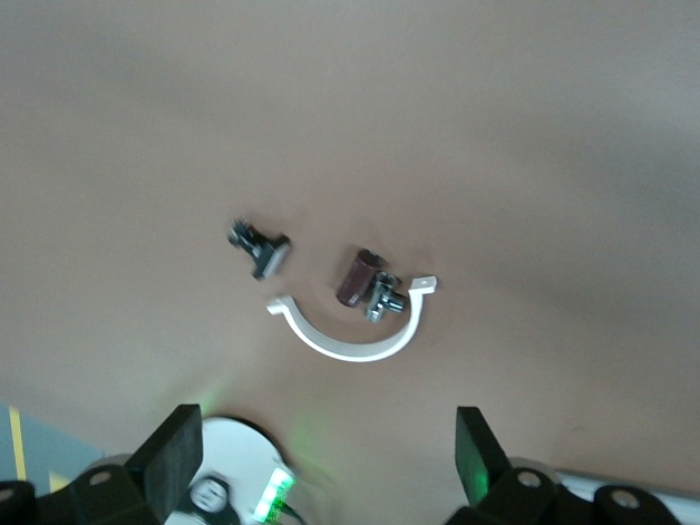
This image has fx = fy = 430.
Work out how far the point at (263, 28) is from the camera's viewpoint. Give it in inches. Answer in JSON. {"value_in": 15.4}
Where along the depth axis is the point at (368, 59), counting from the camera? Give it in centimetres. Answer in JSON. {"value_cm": 38.4}
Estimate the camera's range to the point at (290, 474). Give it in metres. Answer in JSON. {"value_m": 0.683}
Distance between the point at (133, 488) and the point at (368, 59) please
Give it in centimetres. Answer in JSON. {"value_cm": 37.2}
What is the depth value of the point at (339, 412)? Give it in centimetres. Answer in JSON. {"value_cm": 60.0}
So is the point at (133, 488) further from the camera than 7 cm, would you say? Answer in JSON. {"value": true}
